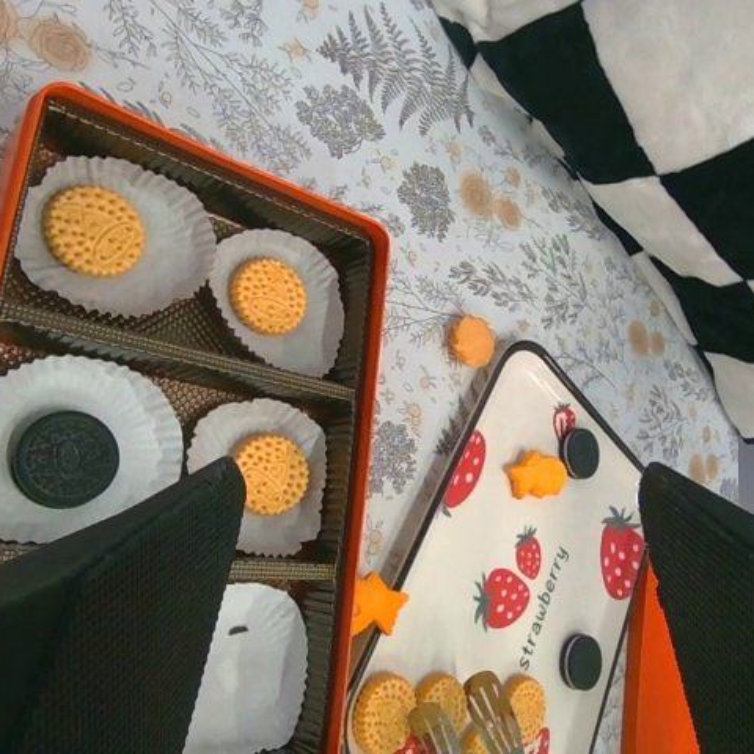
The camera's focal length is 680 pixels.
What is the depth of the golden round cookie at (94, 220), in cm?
35.9
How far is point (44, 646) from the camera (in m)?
0.075
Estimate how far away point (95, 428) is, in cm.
33.3
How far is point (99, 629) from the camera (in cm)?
8.7
